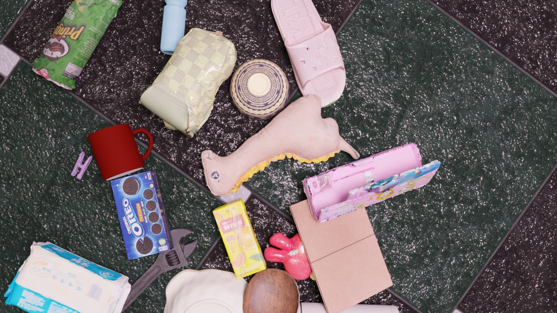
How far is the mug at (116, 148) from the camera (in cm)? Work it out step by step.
Opposite edges: (94, 157), (152, 138)
Real size ≈ 11.1 cm
Size in the image = √((152 − 94)² + (157 − 138)²) = 61 px
Focal length ≈ 400 px
Depth = focal length × real size / size in the image = 400 × 11.1 / 61 = 72.8 cm
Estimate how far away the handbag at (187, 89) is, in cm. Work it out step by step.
Opposite edges: (228, 39), (166, 126)
Real size ≈ 18.8 cm
Size in the image = √((228 − 166)² + (126 − 39)²) = 107 px
Depth = focal length × real size / size in the image = 400 × 18.8 / 107 = 70.3 cm
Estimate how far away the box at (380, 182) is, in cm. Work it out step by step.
Opposite edges: (309, 206), (438, 161)
Real size ≈ 24.1 cm
Size in the image = √((438 − 309)² + (206 − 161)²) = 137 px
Depth = focal length × real size / size in the image = 400 × 24.1 / 137 = 70.4 cm
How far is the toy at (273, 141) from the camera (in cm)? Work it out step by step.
Opposite edges: (202, 162), (338, 125)
Real size ≈ 25.9 cm
Size in the image = √((338 − 202)² + (162 − 125)²) = 141 px
Depth = focal length × real size / size in the image = 400 × 25.9 / 141 = 73.5 cm
